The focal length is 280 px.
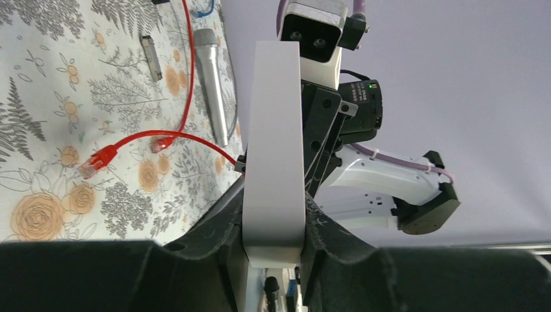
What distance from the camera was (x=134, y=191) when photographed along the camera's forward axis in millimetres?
324

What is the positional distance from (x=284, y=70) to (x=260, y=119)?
0.03 m

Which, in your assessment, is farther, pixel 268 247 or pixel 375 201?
pixel 375 201

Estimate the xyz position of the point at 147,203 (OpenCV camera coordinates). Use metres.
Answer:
(-0.161, 0.055, 0.346)

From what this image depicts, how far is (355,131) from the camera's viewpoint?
31.6cm

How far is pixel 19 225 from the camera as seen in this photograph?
19.6cm

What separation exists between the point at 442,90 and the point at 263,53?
0.80m

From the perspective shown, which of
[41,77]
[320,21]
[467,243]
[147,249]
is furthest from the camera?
[467,243]

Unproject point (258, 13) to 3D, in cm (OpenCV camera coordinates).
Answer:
(-5.2, -41.0, 78.2)

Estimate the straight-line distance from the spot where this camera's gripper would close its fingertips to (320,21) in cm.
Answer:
12.3

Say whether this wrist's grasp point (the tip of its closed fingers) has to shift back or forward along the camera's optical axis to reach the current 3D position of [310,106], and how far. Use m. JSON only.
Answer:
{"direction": "forward", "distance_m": 0.061}

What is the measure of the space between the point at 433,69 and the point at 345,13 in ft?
2.30

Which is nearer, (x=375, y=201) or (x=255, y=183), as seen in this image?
(x=255, y=183)

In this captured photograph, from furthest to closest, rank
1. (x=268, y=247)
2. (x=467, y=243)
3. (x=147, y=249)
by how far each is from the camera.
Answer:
(x=467, y=243), (x=268, y=247), (x=147, y=249)

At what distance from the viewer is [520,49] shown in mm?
726

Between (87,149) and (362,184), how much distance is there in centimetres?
33.5

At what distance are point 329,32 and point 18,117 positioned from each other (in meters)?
0.23

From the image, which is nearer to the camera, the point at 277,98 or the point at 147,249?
the point at 147,249

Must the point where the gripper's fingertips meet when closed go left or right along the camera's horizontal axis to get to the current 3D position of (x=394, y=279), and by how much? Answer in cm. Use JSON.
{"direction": "right", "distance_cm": 1.6}

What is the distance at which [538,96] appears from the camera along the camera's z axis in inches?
29.19

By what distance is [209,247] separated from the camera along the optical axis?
0.237ft

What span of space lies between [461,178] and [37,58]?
952mm

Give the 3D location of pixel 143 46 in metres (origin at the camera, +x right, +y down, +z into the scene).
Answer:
(-0.180, -0.152, 0.374)

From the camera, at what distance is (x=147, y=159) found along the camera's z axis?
0.36 m

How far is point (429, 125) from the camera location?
793mm

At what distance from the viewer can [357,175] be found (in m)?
0.38

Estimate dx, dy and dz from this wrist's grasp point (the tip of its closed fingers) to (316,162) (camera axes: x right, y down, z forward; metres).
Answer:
(0.035, -0.016, 0.085)
